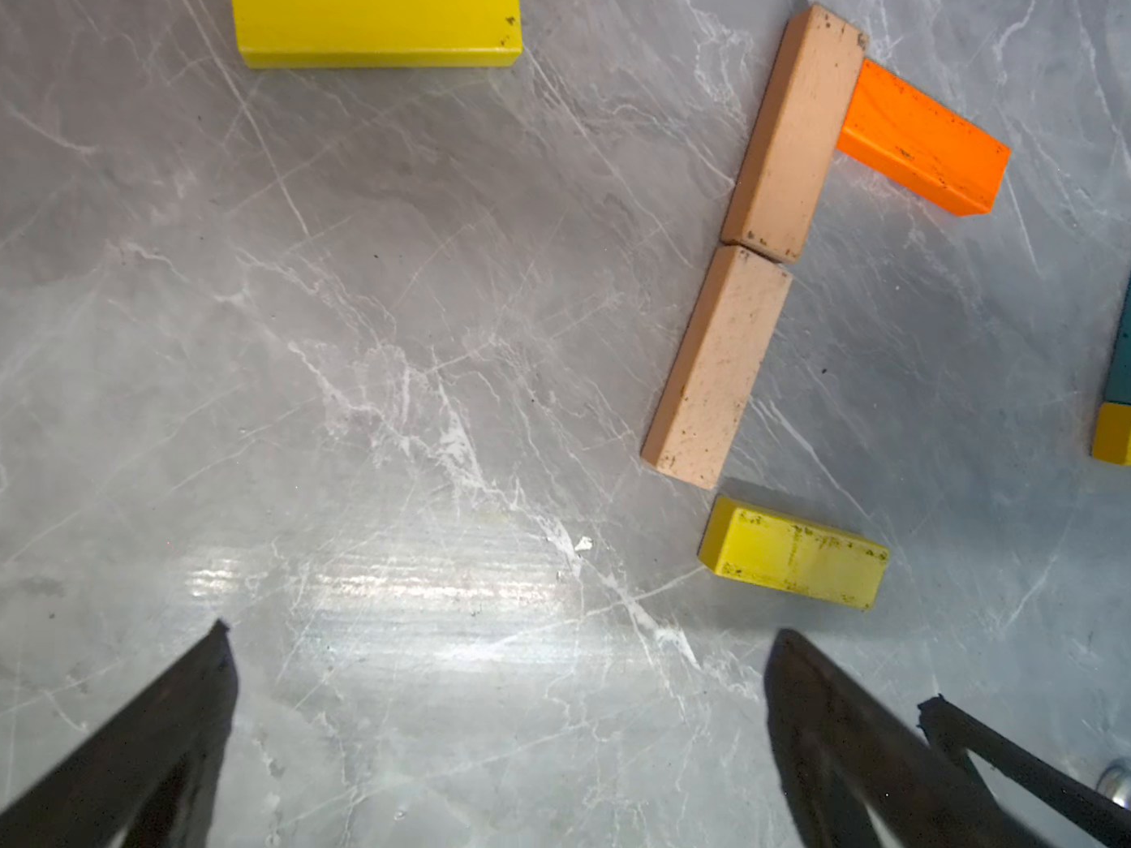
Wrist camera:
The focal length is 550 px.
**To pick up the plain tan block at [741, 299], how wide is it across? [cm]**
Somewhere near 3.3 centimetres.

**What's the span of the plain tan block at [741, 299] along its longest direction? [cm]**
I'd say 8.8 centimetres.

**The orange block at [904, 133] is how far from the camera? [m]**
That's 0.224 metres.

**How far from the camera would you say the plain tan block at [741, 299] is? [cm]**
Somewhere near 21.5 centimetres.

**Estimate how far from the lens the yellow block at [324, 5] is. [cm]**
It's about 16.8 centimetres away.

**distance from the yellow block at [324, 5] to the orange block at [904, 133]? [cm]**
Around 22.8 centimetres, point to point.

